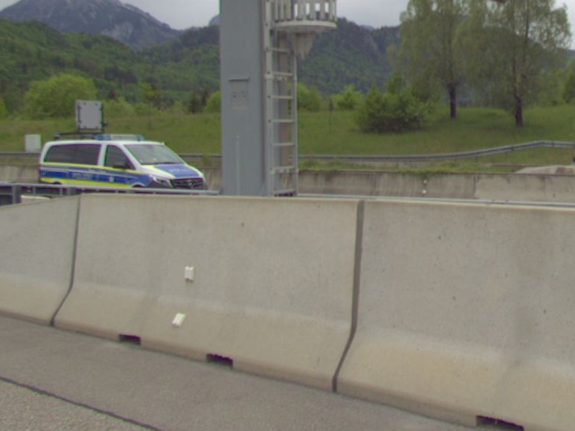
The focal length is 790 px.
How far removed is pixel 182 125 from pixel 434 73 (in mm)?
24554

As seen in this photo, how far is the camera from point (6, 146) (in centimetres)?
7270

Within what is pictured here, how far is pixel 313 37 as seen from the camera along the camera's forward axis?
9.65 m

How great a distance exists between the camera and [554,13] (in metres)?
46.7

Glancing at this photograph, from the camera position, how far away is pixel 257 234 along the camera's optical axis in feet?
18.9

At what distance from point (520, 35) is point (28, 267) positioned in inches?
1699

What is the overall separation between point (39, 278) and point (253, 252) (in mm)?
3039

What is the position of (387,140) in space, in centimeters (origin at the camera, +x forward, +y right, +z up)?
(5353, 679, 495)

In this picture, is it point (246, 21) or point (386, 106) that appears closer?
point (246, 21)

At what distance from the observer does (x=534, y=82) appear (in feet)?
154

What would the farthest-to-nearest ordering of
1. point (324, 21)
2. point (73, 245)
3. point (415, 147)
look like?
point (415, 147) > point (324, 21) > point (73, 245)

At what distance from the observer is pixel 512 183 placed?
22.4m

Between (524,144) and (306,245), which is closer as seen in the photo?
(306,245)

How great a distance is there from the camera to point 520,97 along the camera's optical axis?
163ft

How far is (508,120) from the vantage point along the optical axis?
55.3m

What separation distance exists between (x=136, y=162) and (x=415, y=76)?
1585 inches

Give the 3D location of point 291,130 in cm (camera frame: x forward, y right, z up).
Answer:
(984, 6, 102)

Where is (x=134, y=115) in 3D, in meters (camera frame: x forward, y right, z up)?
(81.43, -14.60, 9.66)

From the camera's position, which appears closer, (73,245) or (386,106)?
(73,245)

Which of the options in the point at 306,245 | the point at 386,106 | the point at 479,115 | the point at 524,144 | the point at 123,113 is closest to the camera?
the point at 306,245

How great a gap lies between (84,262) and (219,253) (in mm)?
1902

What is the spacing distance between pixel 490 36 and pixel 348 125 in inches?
637

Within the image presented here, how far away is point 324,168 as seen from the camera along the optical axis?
28200 millimetres
